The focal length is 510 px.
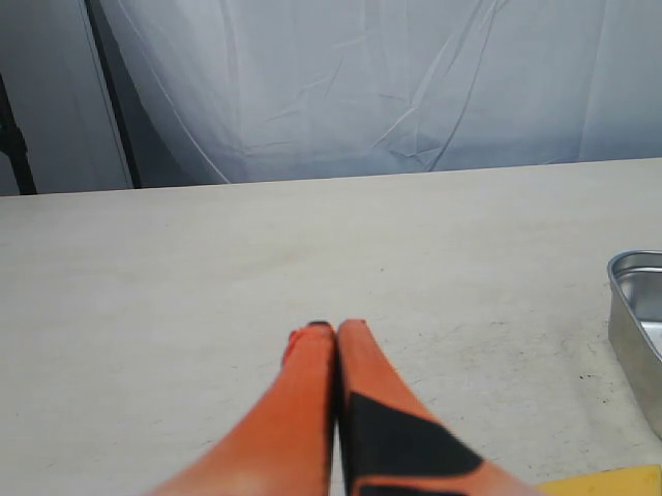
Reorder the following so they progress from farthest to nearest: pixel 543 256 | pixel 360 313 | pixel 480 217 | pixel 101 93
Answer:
pixel 101 93 → pixel 480 217 → pixel 543 256 → pixel 360 313

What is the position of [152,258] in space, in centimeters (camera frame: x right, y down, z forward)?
(-18.7, 3.6, 54.0)

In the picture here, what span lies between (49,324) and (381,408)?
45.5 centimetres

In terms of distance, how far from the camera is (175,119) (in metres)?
0.76

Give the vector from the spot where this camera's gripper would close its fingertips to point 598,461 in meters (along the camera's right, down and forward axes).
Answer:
(0.161, 0.111, 0.191)

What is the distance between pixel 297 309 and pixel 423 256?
14.7 cm

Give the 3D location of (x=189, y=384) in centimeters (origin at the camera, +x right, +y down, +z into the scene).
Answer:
(-10.4, 11.9, 38.1)

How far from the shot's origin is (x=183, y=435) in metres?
0.34

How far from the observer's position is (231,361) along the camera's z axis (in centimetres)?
40.0

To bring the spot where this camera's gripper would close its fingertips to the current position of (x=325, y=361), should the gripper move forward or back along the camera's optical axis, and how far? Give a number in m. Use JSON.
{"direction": "back", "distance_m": 0.025}

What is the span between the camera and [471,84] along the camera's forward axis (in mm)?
715

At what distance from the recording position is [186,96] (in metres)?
0.73

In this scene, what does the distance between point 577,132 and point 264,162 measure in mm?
464

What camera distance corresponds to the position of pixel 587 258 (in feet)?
1.64

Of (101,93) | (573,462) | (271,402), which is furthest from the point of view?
(101,93)

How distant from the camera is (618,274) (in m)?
0.39

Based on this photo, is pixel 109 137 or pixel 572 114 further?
pixel 109 137

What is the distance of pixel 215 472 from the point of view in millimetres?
62

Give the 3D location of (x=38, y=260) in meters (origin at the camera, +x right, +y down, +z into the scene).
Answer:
(-0.309, 0.038, 0.548)

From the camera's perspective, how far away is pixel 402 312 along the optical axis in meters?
0.44

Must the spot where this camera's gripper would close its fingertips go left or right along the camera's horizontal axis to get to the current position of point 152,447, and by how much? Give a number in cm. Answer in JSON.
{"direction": "left", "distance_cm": 11.7}

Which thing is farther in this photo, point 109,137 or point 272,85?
point 109,137

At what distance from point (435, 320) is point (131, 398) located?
24.4 centimetres

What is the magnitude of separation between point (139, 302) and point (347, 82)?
409mm

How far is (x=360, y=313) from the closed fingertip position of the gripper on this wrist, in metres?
0.33

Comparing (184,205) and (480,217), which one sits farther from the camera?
(184,205)

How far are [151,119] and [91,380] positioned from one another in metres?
0.49
